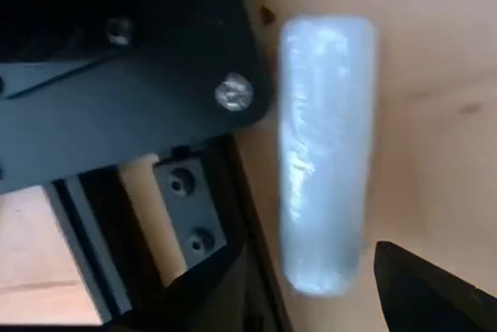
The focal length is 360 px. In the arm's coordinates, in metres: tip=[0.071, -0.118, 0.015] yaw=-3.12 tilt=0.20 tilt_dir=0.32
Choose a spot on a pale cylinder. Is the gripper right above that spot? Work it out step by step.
Pale cylinder: pixel (325, 158)
Spot straight below the gripper: (310, 240)
Error right in the picture: about 0.004 m
Error up in the picture: about 0.027 m
Picture right, in the arm's axes = (cos(yaw), sin(yaw)) = (cos(-3.12), sin(-3.12)) = (-1.000, -0.022)
Picture up, in the arm's axes = (-sin(yaw), cos(yaw)) = (0.022, -1.000)
Move = error right * picture right + error up * picture up = 0.004 * (-1.000, -0.022) + 0.027 * (0.022, -1.000) = (-0.003, -0.027) m
Goal = tip + move = (0.071, -0.118) + (-0.003, -0.027) = (0.068, -0.145) m
Distance to move = sqrt((-0.003)^2 + (-0.027)^2) = 0.027 m
Lined up (within 0.02 m)? 0.027 >= 0.02, so no
